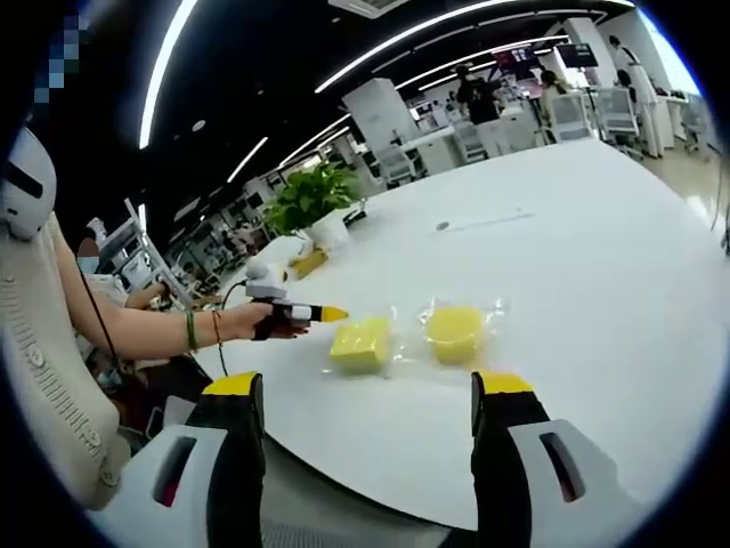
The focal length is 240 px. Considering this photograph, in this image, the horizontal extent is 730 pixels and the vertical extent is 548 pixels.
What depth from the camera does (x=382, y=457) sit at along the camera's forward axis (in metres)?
0.220

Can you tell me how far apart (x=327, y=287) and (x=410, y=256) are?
9.72 inches

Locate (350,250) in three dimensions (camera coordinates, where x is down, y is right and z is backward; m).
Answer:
(-0.068, -0.053, -0.820)

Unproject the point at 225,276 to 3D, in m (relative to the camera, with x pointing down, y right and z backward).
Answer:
(0.146, -3.177, -4.774)

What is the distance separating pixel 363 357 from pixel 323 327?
19.0 cm

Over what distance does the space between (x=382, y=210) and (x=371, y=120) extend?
5042 mm

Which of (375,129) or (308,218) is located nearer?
(308,218)

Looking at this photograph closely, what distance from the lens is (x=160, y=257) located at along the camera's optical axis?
1.592 m

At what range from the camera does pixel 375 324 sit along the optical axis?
375 mm

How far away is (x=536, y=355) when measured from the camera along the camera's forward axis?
0.223 meters

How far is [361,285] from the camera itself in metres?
0.583

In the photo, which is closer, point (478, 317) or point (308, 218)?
point (478, 317)

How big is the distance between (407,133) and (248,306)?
18.700ft

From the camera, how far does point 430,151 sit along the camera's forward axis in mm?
2827

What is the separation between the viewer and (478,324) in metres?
0.272

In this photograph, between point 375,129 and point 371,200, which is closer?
point 371,200

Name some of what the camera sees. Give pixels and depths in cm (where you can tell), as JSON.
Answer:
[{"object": "green potted plant", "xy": [310, 196], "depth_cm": 79.4}, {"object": "white counter", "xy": [593, 251]}, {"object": "square block", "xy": [359, 344], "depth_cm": 35.4}, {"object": "round block", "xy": [455, 332], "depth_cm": 28.2}]

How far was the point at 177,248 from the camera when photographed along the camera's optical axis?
4.292 meters
